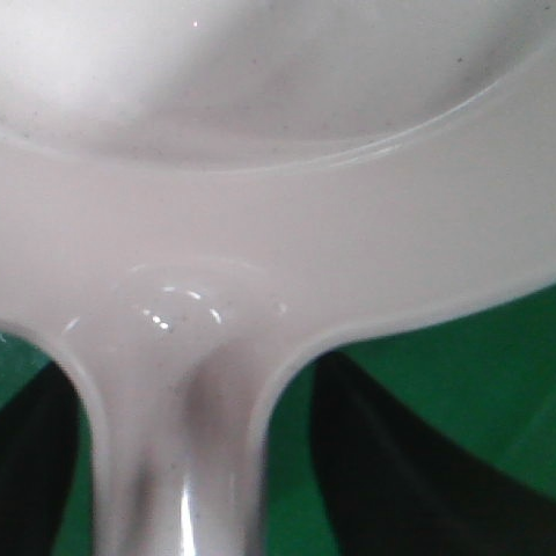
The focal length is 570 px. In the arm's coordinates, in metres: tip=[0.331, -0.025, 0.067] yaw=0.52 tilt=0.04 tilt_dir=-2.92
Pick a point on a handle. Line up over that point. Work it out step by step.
Handle: pixel (175, 462)
Going straight down, the gripper lands at: (197, 395)
Error right in the picture ≈ -0.004 m
Error up in the picture ≈ 0.006 m, after correcting for the viewing angle (in raw pixels, the point is below the landing spot)
Picture right, in the arm's axes = (cos(yaw), sin(yaw)) = (cos(0.52), sin(0.52)) = (0.868, 0.497)
Picture up, in the arm's axes = (-sin(yaw), cos(yaw)) = (-0.497, 0.868)
Move = error right * picture right + error up * picture up = -0.004 * (0.868, 0.497) + 0.006 * (-0.497, 0.868) = (-0.006, 0.003) m
Goal = tip + move = (0.331, -0.025) + (-0.006, 0.003) = (0.325, -0.022) m
Length of the move = sqrt((-0.006)^2 + 0.003^2) = 0.007 m
Lined up already (within 0.02 m)? 0.007 < 0.02, so yes
